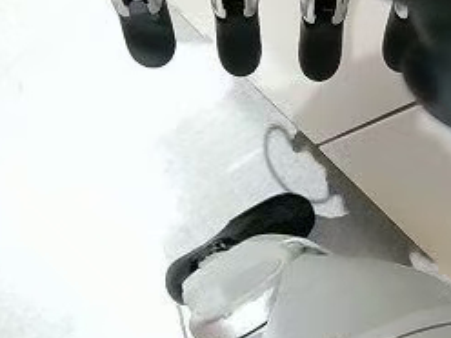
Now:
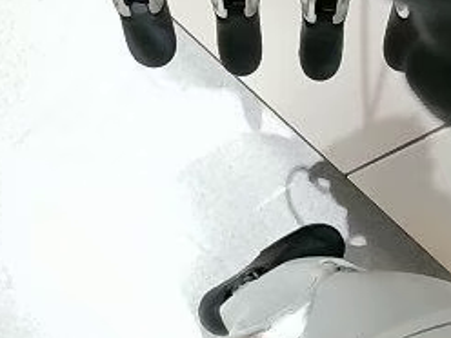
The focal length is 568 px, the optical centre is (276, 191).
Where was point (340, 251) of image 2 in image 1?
[309, 225]
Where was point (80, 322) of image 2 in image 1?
[41, 290]
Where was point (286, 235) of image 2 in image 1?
[255, 205]
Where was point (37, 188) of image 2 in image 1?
out of view
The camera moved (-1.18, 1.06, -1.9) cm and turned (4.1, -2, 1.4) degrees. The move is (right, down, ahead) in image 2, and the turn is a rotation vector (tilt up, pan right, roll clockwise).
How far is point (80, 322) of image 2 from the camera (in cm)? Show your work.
Same point in image 1: (41, 290)
Lens distortion: small
With the camera's turn undone = (41, 290) rotated by (-4.1, 2, -1.4) degrees = (63, 336)
Parallax in x = 63 - 80 = -17 px
Pixels from centre = 63 - 276 = -213 px
Depth = (focal length * move right - pixels from centre * move ahead) / parallax = (568 * (-1.18) - (-213) * (-1.9)) / (-17) = (-670.24 - 404.7) / (-17) = -1074.94 / (-17) = 63.2 cm
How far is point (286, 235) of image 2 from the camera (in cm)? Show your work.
Same point in image 1: (255, 205)
Lens distortion: small
With the camera's turn undone = (255, 205) rotated by (-4.1, 2, -1.4) degrees = (276, 246)
Parallax in y = 246 - 235 = 11 px
Pixels from centre = 246 - 191 = 55 px
Depth = (focal length * move down - pixels from centre * move ahead) / parallax = (568 * 1.06 - 55 * (-1.9)) / 11 = (602.08 - (-104.5)) / 11 = 706.58 / 11 = 64.2 cm
